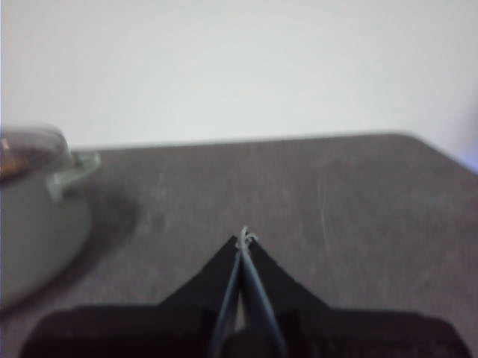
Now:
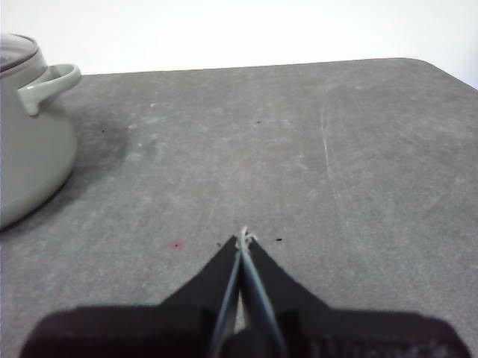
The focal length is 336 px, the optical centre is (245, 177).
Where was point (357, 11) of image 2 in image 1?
[347, 93]
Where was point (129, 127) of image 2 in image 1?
[139, 200]
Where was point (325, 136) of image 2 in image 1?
[322, 208]
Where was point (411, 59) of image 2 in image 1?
[401, 133]
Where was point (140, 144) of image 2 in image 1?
[148, 217]
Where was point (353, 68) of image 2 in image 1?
[347, 142]
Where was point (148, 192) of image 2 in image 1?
[155, 265]
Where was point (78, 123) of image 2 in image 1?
[91, 196]
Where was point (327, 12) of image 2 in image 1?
[320, 94]
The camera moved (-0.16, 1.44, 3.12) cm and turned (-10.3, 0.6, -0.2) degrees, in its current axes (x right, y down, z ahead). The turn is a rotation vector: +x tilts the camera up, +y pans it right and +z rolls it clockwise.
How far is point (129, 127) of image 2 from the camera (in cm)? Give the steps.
Match in image 1: (139, 200)
Lens distortion: small
Corrected for the turn = (139, 200) rotated by (10.3, -0.6, 0.2) degrees = (135, 139)
Parallax in y = 139 − 127 = 12 px
Pixels from centre = 139 − 177 = -38 px
Depth = (focal length × move down − pixels from centre × move ahead) ÷ parallax = (336 × 1.44 − (-38) × 3.12) ÷ 12 = (483.84 − (-118.56)) ÷ 12 = 602.4 ÷ 12 = 50.2 cm
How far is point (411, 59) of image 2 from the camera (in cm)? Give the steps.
Match in image 1: (401, 133)
Lens distortion: small
Corrected for the turn = (401, 133) rotated by (10.3, -0.6, 0.2) degrees = (403, 70)
Parallax in y = 70 − 59 = 11 px
Pixels from centre = 70 − 177 = -107 px
Depth = (focal length × move down − pixels from centre × move ahead) ÷ parallax = (336 × 1.44 − (-107) × 3.12) ÷ 11 = (483.84 − (-333.84)) ÷ 11 = 817.68 ÷ 11 = 74.3 cm
